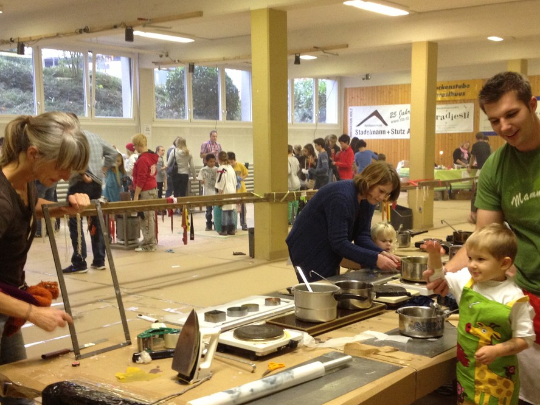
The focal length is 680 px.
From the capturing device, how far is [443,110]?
66.1 ft

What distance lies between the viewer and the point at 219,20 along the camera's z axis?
40.9ft

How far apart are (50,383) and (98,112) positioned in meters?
14.6

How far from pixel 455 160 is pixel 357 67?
3708 mm

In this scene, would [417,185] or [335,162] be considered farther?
[335,162]

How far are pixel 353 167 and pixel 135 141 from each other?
511 centimetres

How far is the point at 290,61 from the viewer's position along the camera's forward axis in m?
17.8

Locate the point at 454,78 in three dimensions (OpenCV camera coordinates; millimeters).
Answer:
(5314, -3574, 19732)

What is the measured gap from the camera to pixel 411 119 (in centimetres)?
1185

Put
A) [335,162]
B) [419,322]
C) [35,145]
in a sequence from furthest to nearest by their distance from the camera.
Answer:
[335,162], [419,322], [35,145]

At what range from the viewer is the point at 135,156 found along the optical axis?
1326 centimetres

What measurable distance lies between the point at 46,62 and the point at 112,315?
10.4 m

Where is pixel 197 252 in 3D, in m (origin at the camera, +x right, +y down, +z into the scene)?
(-1.04, 0.72, 9.83)

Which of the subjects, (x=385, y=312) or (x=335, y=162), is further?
(x=335, y=162)

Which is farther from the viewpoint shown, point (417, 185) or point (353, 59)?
point (353, 59)

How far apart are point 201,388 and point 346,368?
497 mm

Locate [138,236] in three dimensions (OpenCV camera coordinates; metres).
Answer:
(-1.98, 0.52, 10.27)

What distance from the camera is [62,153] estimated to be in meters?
2.19

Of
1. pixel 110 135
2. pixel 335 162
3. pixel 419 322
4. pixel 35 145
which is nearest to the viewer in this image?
pixel 35 145

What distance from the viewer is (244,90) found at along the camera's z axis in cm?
1954

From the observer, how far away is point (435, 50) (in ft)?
39.2

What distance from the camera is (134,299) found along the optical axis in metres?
6.75

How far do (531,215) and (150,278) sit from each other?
237 inches
